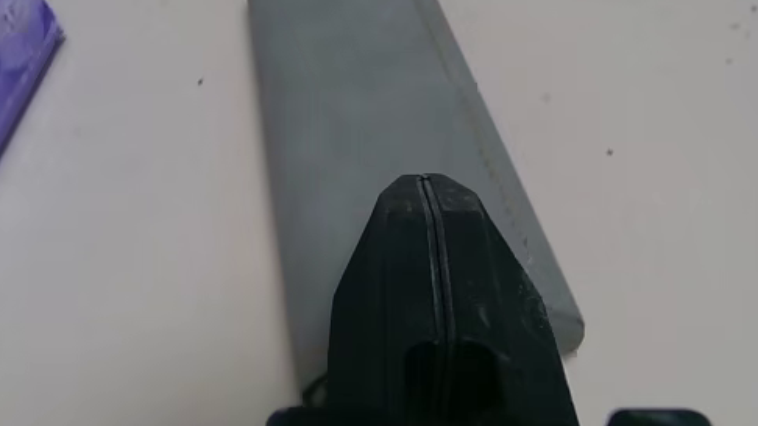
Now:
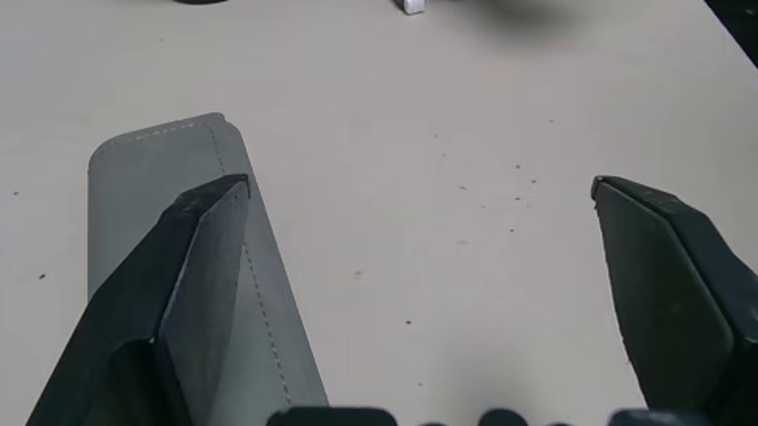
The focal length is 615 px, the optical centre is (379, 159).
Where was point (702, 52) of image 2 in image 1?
out of view
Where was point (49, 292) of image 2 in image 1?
[211, 93]
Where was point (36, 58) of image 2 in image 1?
out of view
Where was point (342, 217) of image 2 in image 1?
[523, 34]
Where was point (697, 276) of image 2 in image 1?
on the gripper
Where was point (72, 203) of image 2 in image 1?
[223, 7]
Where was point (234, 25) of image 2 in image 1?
out of view
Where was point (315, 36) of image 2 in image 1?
out of view
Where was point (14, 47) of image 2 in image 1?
out of view
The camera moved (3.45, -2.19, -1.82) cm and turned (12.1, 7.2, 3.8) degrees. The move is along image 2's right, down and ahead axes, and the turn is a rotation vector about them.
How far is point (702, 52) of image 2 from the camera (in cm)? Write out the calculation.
Same point in image 1: out of view, so can't triangulate
Estimated depth ~ 31.0 cm
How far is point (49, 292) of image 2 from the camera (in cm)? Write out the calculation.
Same point in image 1: (211, 93)
Lens distortion: small
Without the rotation = (211, 93) rotated by (-12.1, -7.2, -3.8) degrees = (124, 238)
Shift in x = 124 - 49 = 75 px
Pixels from centre = 124 - 379 = -255 px
Depth = (focal length * move right - pixels from centre * move ahead) / shift = (615 * 3.45 - (-255) * (-1.82)) / 75 = (2121.75 - 464.1) / 75 = 1657.65 / 75 = 22.1 cm
